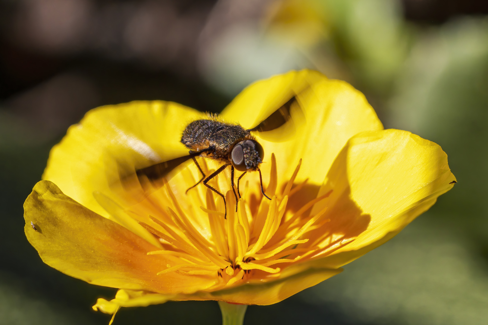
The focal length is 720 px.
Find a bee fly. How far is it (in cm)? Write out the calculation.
Location: (222, 148)
Edge pixels: (139, 177), (290, 116)
Size in the image = √((290 - 139)² + (177 - 116)²) = 163 px
Real size ≈ 1.7 cm
Depth = focal length × real size / size in the image = 720 × 1.7 / 163 = 7.5 cm
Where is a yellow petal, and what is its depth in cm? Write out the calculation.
Location: (97, 246)
Edge pixels: (24, 210), (207, 287)
Size in the image = √((207 - 24)² + (287 - 210)²) = 199 px
Real size ≈ 2.0 cm
Depth = focal length × real size / size in the image = 720 × 2.0 / 199 = 7.2 cm
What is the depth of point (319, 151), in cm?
8.5
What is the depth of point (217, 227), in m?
0.080
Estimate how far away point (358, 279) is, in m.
0.102
